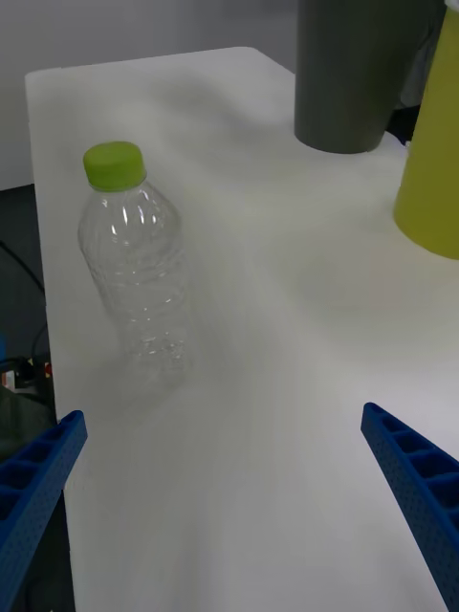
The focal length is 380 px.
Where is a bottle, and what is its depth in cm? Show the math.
Pixel: (139, 278)
Edge pixels: (94, 281), (179, 248)
Span in the image = √((179 − 94)² + (281 − 248)²) = 91 px
Physical span ≈ 5.8 cm
Depth = focal length × physical span ÷ span in the image = 380 × 5.8 ÷ 91 = 24.2 cm
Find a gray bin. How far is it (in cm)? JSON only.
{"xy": [349, 77], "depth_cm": 53.2}
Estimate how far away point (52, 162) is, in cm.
60.6
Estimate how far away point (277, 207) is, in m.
0.520
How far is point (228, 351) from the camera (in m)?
0.357
